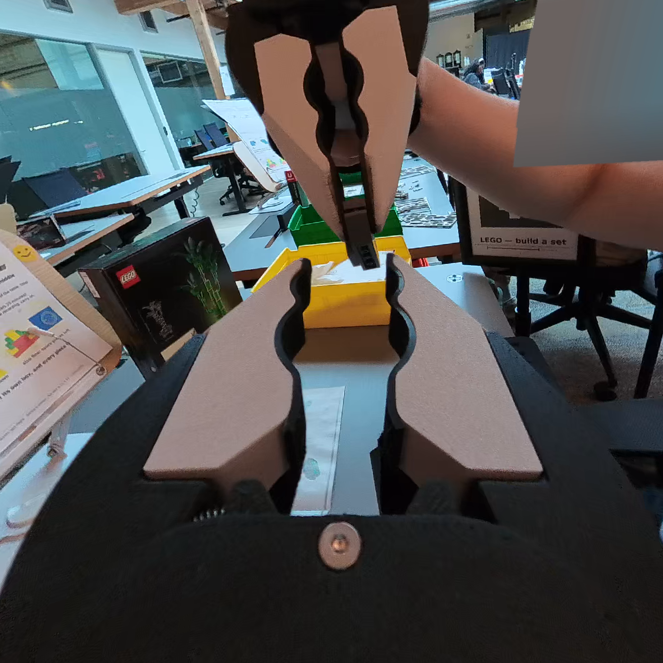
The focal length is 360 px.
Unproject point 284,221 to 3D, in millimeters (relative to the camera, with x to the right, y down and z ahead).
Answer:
(-159, -388, 1229)

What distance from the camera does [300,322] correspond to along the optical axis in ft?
0.350

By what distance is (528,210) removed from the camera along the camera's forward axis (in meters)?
0.333

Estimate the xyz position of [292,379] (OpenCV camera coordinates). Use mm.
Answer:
(-8, 10, 83)

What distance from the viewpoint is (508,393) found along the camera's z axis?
7.7 cm

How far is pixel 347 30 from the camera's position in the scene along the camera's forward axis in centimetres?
14.0

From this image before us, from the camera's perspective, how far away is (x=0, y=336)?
17.32 inches

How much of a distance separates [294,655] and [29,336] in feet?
1.813

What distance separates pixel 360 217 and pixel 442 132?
19.7 centimetres

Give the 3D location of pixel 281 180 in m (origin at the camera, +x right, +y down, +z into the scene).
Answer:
(-0.201, -0.631, 1.448)

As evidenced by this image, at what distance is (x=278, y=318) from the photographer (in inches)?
3.97

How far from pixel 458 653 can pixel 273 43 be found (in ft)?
0.646

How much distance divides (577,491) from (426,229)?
3.308 feet

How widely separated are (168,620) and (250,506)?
16 millimetres

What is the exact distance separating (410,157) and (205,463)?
6.905ft

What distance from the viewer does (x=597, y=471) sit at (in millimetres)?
63

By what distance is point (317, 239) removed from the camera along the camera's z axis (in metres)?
0.946

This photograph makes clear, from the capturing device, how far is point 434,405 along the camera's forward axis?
7.6cm
